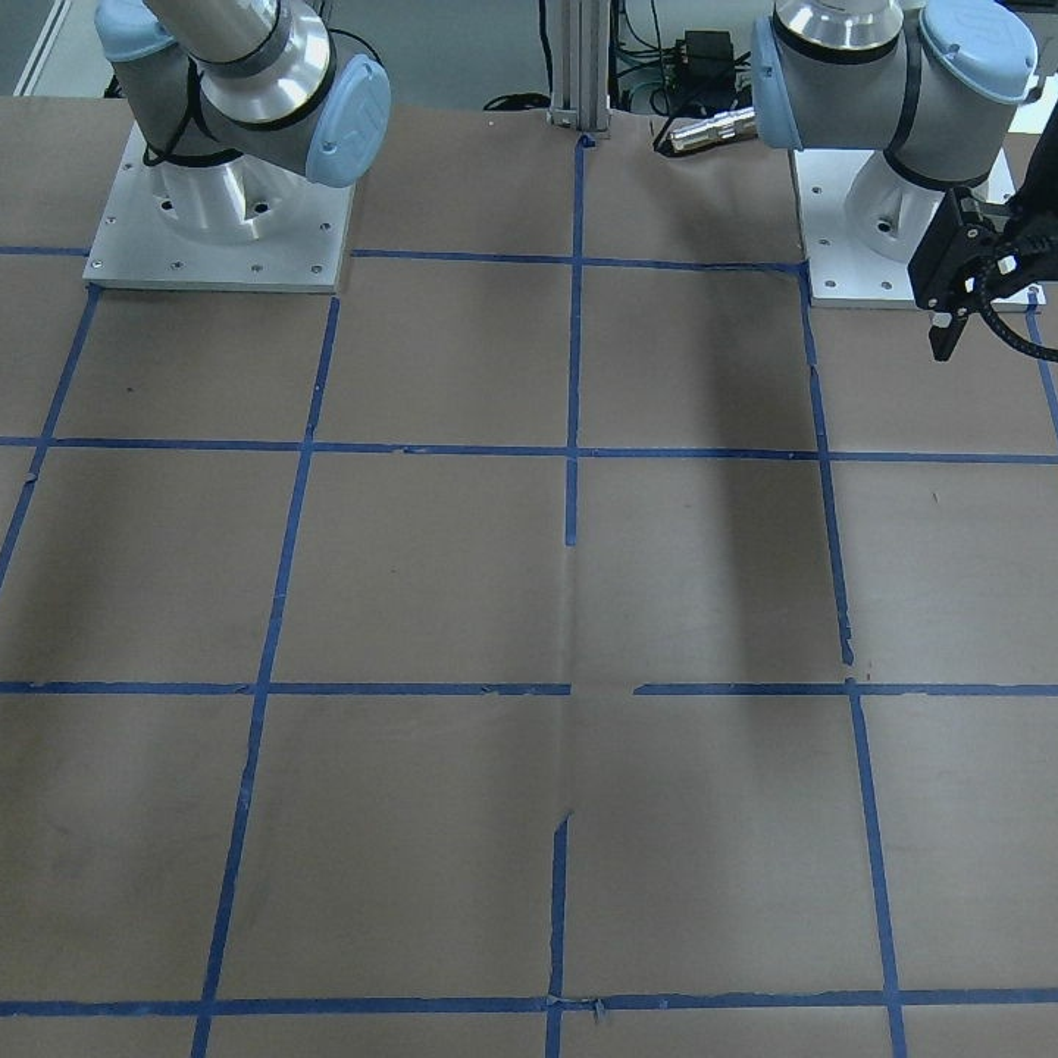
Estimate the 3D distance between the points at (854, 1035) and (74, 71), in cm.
244.6
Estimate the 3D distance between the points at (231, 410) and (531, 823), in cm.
49.9
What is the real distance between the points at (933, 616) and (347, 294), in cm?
66.1
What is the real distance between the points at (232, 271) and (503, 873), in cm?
66.9
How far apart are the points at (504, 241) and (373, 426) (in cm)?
26.8
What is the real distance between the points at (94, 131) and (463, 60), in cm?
129.7
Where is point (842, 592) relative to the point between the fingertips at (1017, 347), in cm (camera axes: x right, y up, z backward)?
-3.9, -15.7, -32.5
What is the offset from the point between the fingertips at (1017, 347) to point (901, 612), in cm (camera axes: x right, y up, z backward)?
1.3, -17.4, -32.2
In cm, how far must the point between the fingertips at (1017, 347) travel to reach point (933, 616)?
36.6
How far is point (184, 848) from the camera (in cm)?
77.6
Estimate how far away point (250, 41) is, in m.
0.783
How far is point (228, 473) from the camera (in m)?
0.942
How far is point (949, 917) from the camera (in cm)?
77.7
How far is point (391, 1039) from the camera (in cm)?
71.7
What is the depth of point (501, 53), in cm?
230.2
